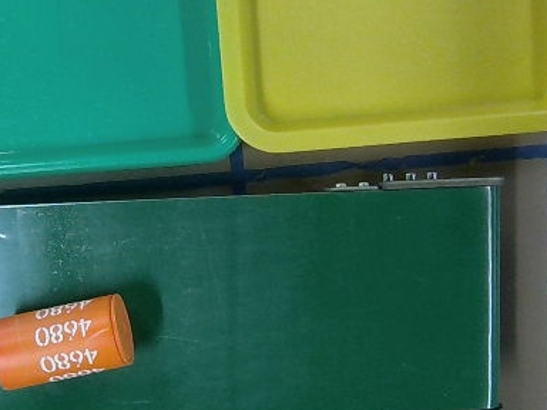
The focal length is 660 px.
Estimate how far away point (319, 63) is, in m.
0.48
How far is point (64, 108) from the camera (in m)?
0.49
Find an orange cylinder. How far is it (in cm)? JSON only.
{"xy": [84, 336], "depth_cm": 40.8}
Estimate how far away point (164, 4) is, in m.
0.48
